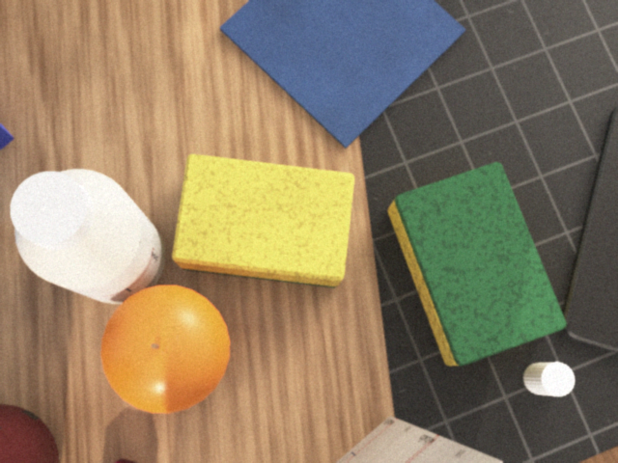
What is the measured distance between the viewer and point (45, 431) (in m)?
0.392

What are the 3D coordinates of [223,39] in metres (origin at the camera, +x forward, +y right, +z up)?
(0.451, -0.052, 0.118)

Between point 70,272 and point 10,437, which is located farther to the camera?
point 10,437

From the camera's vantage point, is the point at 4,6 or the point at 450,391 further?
the point at 4,6

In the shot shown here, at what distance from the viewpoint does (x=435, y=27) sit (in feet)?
1.489

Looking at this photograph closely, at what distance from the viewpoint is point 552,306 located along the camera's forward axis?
0.398 metres

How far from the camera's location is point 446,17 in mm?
455

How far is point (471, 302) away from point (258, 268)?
0.382 ft

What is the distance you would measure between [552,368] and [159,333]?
0.682ft

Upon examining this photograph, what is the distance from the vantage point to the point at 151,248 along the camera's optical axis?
14.83 inches

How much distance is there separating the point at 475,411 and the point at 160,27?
0.295m

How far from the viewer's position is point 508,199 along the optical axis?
0.408m

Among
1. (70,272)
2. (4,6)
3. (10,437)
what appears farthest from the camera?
(4,6)

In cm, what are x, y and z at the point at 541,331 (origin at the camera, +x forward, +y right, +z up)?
(39.5, 12.5, -5.4)

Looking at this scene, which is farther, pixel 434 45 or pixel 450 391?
pixel 434 45

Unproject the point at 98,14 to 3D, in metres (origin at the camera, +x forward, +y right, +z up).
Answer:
(0.450, -0.129, 0.133)

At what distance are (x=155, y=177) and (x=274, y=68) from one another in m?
0.098

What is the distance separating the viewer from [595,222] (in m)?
0.432

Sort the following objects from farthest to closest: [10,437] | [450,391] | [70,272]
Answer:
[450,391], [10,437], [70,272]

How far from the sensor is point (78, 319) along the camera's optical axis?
0.415 metres

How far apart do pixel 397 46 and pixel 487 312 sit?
17.1cm

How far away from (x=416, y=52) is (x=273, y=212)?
5.60 inches

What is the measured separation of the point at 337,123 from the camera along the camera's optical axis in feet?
1.442
